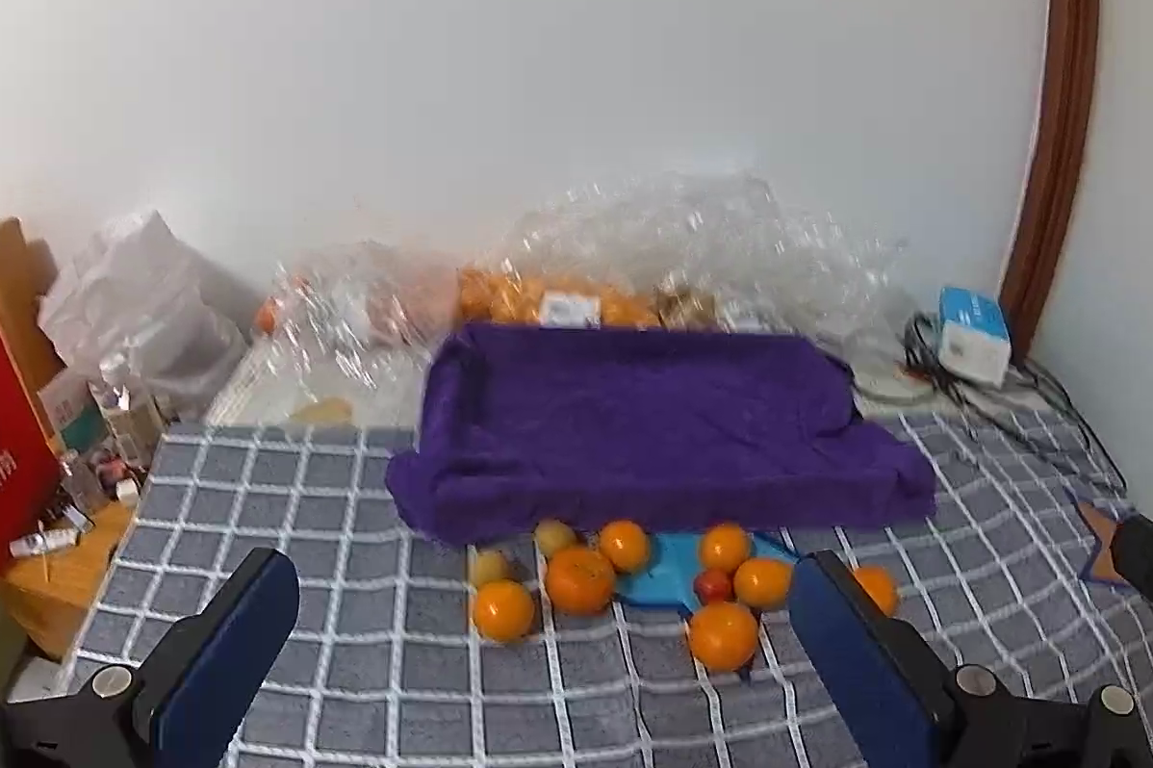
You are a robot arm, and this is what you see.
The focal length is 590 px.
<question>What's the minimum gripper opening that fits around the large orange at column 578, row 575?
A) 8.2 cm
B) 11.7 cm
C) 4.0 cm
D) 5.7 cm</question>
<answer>C) 4.0 cm</answer>
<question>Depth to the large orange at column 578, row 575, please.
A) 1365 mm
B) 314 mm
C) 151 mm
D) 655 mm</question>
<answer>B) 314 mm</answer>
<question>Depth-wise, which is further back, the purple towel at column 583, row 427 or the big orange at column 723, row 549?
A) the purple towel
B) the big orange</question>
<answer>A) the purple towel</answer>
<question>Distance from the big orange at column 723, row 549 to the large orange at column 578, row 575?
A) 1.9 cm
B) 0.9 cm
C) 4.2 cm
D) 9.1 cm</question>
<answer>D) 9.1 cm</answer>
